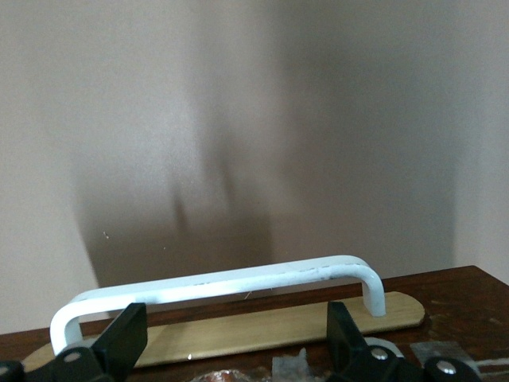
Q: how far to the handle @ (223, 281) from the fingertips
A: 2.4 cm
